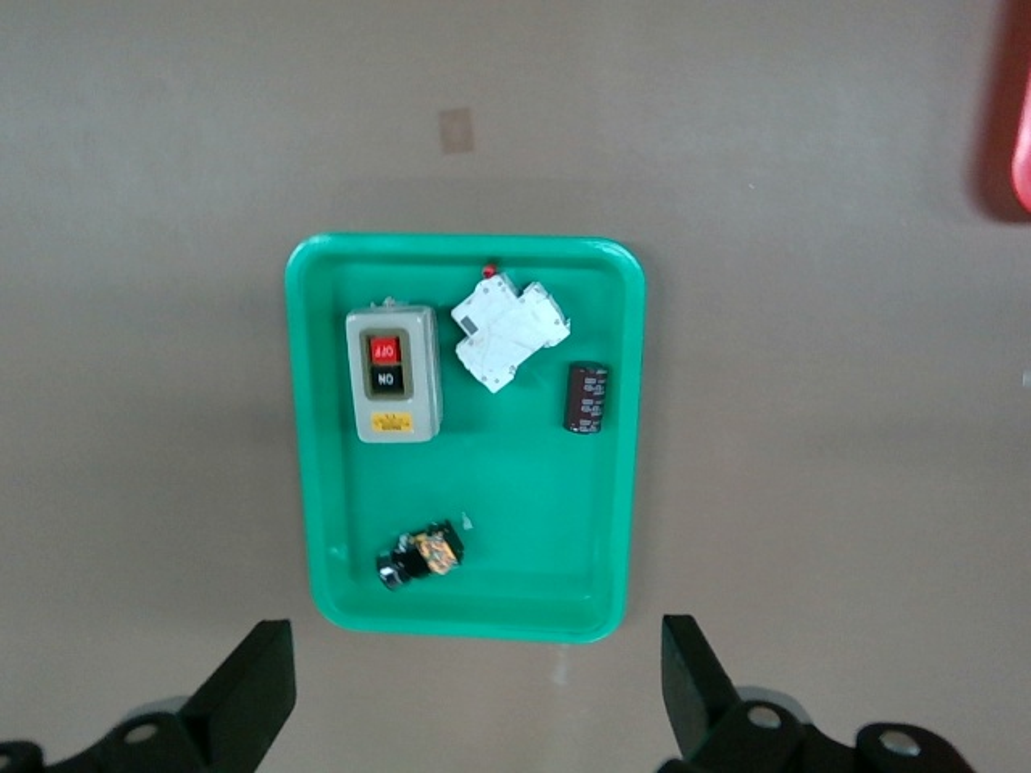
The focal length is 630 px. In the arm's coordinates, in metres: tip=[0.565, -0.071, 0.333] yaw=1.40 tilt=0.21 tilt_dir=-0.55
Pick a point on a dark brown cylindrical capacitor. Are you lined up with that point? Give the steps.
Dark brown cylindrical capacitor: pixel (588, 377)
Going straight down, the gripper lands at: (540, 352)
Error right in the picture: about 0.036 m
Error up in the picture: about -0.013 m
Picture right, in the arm's axes = (cos(yaw), sin(yaw)) = (cos(1.40), sin(1.40)) = (0.170, 0.985)
Picture up, in the arm's axes = (-sin(yaw), cos(yaw)) = (-0.985, 0.170)
Move = error right * picture right + error up * picture up = 0.036 * (0.170, 0.985) + (-0.013) * (-0.985, 0.170) = (0.019, 0.033) m
Target = tip + move = (0.565, -0.071) + (0.019, 0.033) = (0.584, -0.038) m
Length of the move = sqrt(0.019^2 + 0.033^2) = 0.038 m
Lined up (within 0.02 m)? 0.038 >= 0.02, so no
